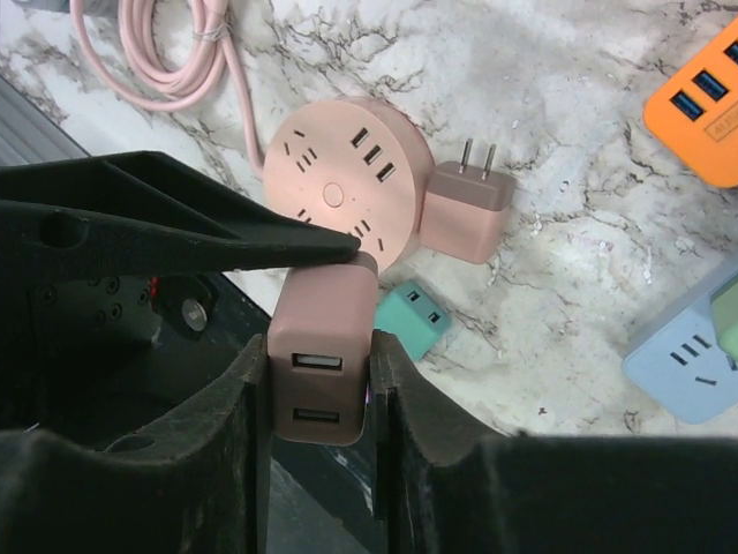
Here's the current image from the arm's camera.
Operator: How far is the round pink socket at (346, 192) to the pink plug at (317, 360) (m)? Just the number.
Robot: 0.183
Operator: What's the range from the camera to the round pink socket at (346, 192) (m)? Just the number.
Robot: 0.291
Operator: Who is nearer to the camera, point (12, 161) or point (240, 241)?
Robot: point (240, 241)
Operator: Is the pink plug at (317, 360) at less than 0.2 m from the camera? Yes or no?
Robot: Yes
Operator: please estimate depth for point (198, 67)
[m] Just the number.
Robot: 0.333
Operator: Range to point (133, 164) (m)? Just the number.
Robot: 0.159
Operator: Measure how far point (133, 164) and point (718, 255) are from each other. [m] Just the number.
Robot: 0.251
Operator: Distance of point (566, 425) relative to point (336, 134) (m)? Just the number.
Robot: 0.216
